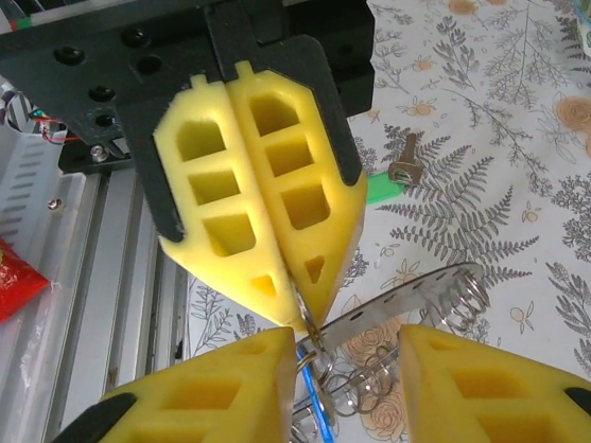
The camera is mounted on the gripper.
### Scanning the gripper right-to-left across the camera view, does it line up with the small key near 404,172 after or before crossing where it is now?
before

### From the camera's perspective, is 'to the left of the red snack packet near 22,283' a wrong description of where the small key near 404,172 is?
yes

